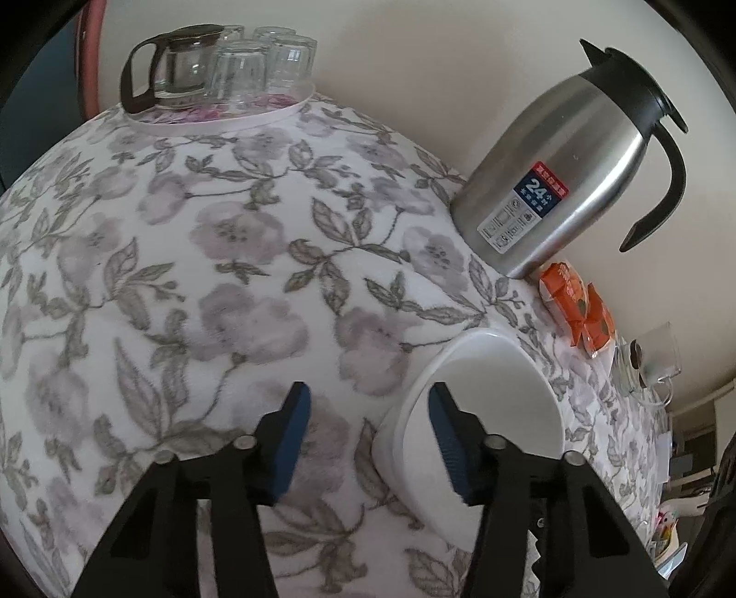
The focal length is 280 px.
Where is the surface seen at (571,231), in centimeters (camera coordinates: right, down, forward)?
(19.5, -8.1, 20.9)

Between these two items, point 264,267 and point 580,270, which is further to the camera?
point 580,270

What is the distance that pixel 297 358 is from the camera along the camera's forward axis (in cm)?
16.3

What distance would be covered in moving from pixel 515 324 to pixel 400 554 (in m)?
0.218

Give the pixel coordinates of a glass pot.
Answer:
(186, 71)

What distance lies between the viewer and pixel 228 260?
17.3 centimetres

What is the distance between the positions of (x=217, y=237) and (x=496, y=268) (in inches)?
10.11

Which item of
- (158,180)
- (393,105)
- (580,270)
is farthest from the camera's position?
(580,270)

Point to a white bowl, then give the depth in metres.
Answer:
(496, 405), 0.162 metres

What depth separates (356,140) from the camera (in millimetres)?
291

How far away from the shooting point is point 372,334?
0.188 metres

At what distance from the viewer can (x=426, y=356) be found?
0.639 ft

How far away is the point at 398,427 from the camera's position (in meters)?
0.105

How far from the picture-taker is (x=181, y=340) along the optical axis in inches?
5.54

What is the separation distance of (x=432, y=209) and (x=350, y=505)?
0.271m

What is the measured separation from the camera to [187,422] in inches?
4.90

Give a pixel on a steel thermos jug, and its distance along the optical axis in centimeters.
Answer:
(565,170), 16.8 centimeters

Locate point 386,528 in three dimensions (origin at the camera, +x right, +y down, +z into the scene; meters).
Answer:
(0.012, 0.127, 0.135)

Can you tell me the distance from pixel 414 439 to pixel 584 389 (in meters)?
0.236

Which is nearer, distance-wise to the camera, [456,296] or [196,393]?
[196,393]
